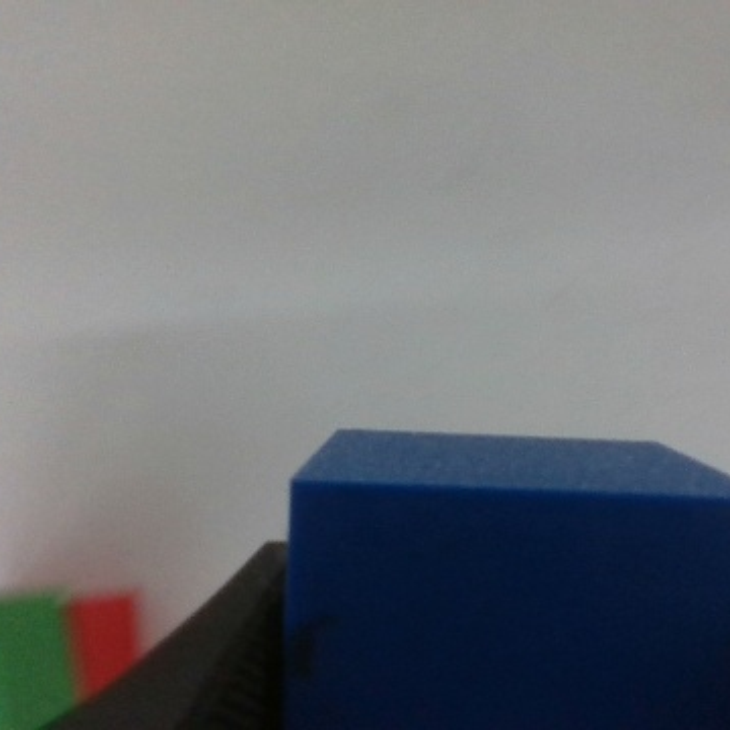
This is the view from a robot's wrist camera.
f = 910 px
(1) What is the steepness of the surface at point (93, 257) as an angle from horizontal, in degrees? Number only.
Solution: 0
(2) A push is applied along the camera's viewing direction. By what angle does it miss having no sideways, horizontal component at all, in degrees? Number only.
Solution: 15
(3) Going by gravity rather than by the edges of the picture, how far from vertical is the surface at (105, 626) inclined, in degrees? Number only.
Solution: 1
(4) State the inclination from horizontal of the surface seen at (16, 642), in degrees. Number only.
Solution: 90
